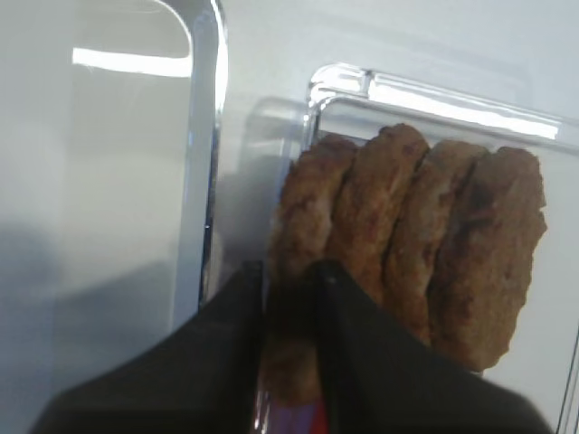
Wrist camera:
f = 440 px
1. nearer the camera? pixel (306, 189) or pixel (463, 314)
pixel (306, 189)
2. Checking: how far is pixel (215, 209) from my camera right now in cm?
18.4 centimetres
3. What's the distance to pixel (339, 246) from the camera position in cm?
12.3 centimetres
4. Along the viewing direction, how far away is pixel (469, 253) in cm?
14.0 centimetres
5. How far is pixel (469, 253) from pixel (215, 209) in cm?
9.9 centimetres
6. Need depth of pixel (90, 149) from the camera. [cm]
16.8 centimetres
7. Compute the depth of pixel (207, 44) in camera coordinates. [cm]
17.6 centimetres
